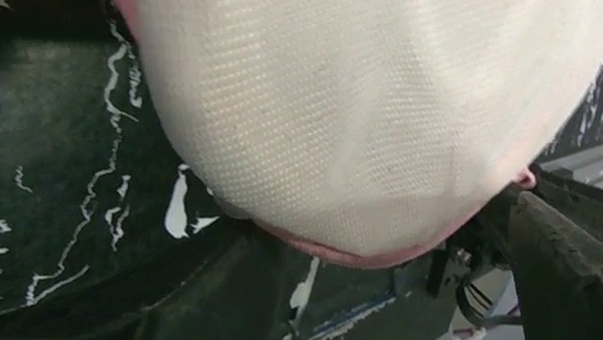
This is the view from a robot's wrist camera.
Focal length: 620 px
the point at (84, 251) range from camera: 21.7 cm
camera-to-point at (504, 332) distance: 58.3 cm
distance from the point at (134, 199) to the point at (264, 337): 10.8 cm
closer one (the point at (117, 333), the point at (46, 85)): The point at (117, 333)
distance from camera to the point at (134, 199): 22.2 cm
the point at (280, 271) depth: 14.6 cm
